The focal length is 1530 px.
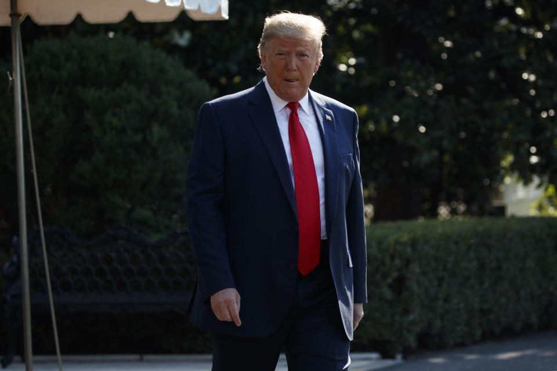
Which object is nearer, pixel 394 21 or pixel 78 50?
pixel 78 50

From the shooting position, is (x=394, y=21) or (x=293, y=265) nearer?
(x=293, y=265)

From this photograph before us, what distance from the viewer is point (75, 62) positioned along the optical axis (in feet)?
45.3

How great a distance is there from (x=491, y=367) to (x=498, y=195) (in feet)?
56.1

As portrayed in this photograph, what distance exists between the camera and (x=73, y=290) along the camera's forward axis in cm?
1245

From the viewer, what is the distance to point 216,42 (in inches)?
706

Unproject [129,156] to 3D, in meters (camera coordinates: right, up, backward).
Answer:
(-1.30, 0.26, -13.34)

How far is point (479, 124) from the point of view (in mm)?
17906

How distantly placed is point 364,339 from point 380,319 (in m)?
0.23

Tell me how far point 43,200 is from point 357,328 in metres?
3.03

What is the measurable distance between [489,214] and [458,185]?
2139 mm

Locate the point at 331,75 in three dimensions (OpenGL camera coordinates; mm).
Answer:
(657, 1360, -18922)

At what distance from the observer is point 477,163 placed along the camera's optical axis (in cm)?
2283

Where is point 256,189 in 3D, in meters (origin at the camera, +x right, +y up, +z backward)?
(-0.08, -0.02, -5.77)

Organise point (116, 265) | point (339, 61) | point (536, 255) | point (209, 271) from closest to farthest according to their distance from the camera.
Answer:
point (209, 271) → point (116, 265) → point (536, 255) → point (339, 61)

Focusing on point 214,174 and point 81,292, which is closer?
point 214,174

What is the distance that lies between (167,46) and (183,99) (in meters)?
4.20

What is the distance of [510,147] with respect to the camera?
58.3 ft

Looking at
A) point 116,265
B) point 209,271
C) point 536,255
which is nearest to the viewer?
point 209,271

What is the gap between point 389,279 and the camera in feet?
42.3

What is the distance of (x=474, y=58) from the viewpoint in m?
18.7

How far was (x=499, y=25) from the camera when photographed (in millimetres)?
19656

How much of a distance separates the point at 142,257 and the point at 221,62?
5.53 metres
